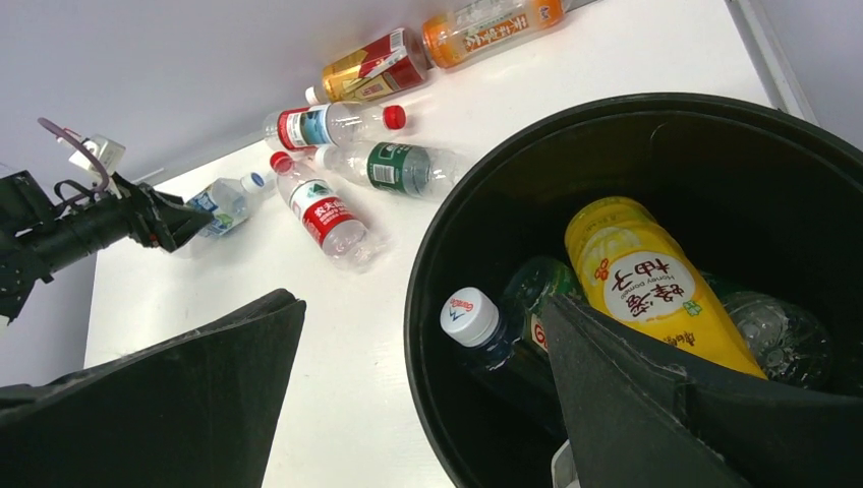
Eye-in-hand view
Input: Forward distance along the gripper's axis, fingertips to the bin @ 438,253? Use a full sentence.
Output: Counting only the direction the gripper points, the bin @ 438,253 is ahead of the jaw tips by 83 mm.
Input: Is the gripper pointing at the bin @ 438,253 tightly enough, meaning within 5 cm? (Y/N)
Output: N.
